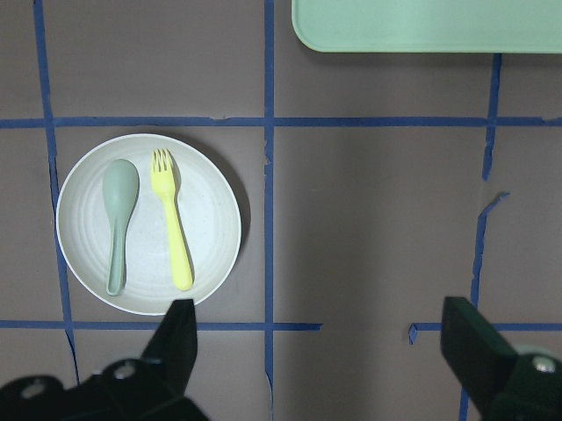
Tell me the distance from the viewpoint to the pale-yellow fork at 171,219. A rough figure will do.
449 millimeters
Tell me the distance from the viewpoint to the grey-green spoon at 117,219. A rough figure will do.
448 millimeters
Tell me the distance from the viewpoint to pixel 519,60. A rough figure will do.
422 millimeters
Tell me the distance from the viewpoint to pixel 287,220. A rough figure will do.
458 millimeters
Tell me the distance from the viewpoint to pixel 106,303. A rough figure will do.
482 millimeters
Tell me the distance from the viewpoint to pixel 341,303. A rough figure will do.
475 millimeters
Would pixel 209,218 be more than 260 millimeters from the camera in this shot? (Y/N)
Y
